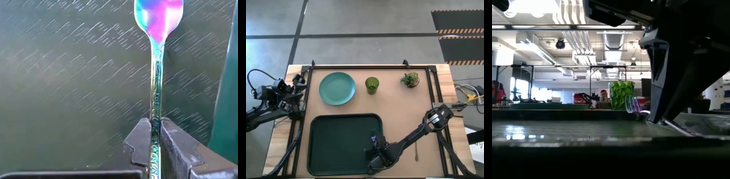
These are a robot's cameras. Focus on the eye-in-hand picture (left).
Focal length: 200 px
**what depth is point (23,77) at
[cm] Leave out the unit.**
15.4

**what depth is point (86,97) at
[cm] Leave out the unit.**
13.7

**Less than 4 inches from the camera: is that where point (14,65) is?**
nope

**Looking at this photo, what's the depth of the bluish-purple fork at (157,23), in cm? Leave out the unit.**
10.3

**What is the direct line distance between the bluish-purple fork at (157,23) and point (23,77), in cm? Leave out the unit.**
10.6

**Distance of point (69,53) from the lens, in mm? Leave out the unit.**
139

